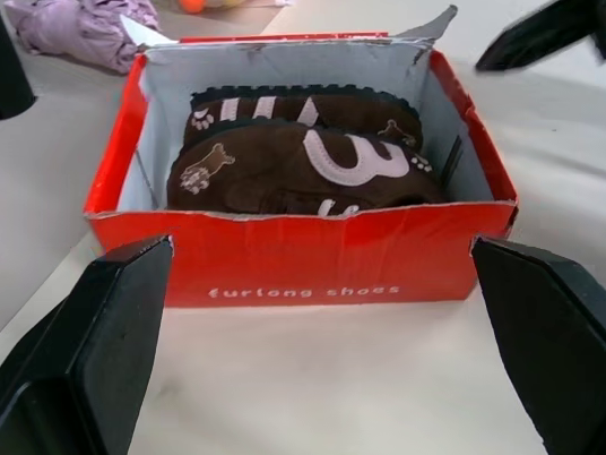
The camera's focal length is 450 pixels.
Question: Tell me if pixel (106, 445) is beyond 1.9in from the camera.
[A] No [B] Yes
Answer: [B] Yes

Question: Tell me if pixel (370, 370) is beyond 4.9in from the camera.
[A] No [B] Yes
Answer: [B] Yes

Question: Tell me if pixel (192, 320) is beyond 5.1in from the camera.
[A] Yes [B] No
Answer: [A] Yes

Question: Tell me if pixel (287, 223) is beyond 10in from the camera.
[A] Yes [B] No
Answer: [B] No

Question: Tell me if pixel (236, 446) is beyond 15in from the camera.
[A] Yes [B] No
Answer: [B] No

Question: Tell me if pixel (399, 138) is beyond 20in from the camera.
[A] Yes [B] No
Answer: [B] No

